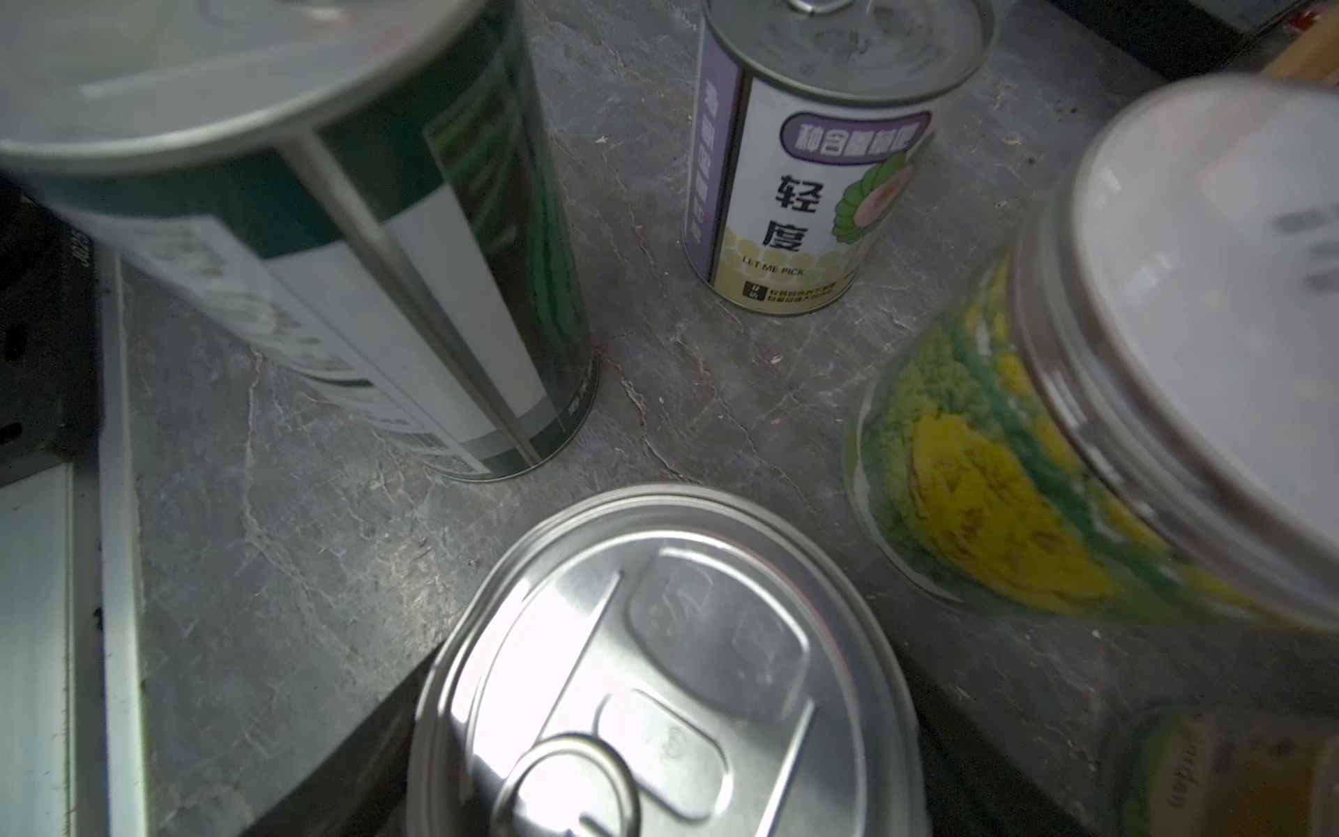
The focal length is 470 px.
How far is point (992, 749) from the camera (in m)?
0.064
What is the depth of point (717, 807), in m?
0.072
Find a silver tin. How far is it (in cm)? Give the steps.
Position in the image: (667, 684)
Edge pixels: (436, 660), (895, 660)
Span in pixels = 895 − 436 = 459 px
Real span ≈ 7.7 cm
Distance = focal length × real span / span in pixels = 470 × 7.7 / 459 = 7.9 cm
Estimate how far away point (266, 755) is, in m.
0.127
